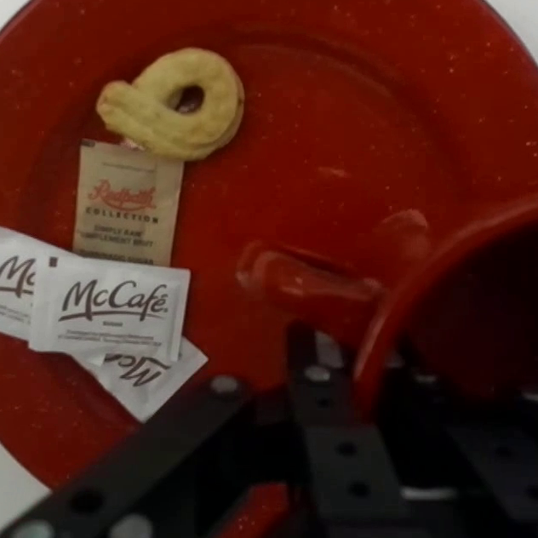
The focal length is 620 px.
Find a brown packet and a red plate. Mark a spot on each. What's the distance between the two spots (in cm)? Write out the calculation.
Brown packet: at (128, 180), depth ≈ 25.7 cm
Red plate: at (404, 120), depth ≈ 25.2 cm
Gap in the image plane ≈ 11.5 cm
Depth gap = 25.7 - 25.2 = 0.5 cm
Straight-line distance = √(gap in the image plane² + depth gap²) = √(11.5² + 0.5²) = 11.5 cm
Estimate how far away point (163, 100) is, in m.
0.240
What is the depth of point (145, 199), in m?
0.260
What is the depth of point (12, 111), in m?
0.241
